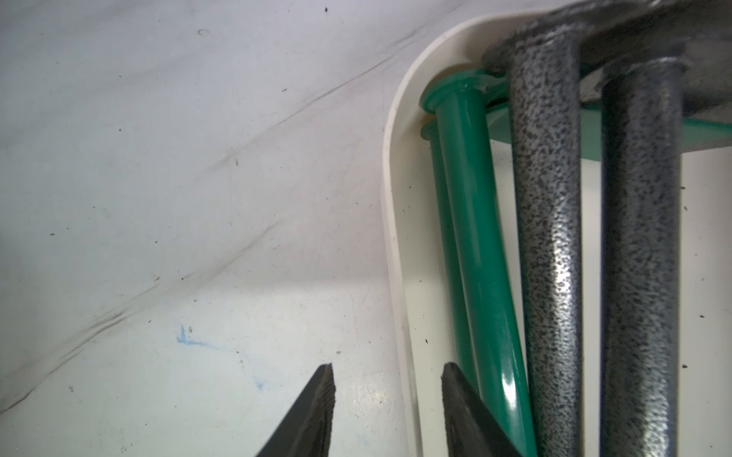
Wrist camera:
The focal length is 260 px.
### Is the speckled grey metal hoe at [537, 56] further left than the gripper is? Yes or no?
no

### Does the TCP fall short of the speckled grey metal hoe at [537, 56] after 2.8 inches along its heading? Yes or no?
no

